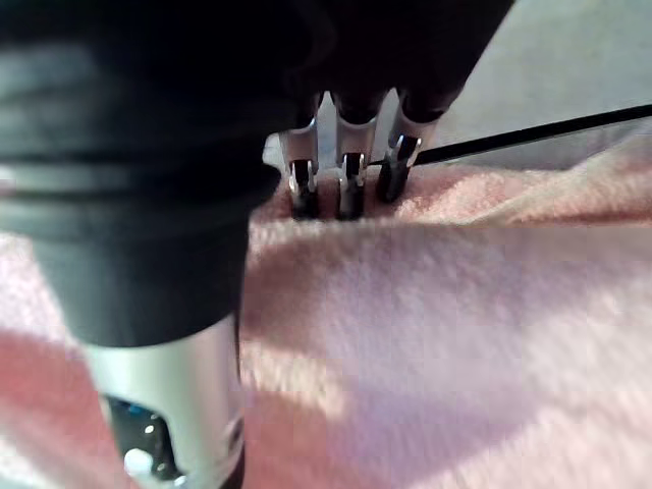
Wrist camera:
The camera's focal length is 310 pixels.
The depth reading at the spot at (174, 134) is 4 cm.
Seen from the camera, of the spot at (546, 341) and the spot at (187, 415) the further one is the spot at (546, 341).
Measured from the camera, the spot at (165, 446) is 6 cm away.
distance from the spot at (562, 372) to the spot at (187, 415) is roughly 10 cm
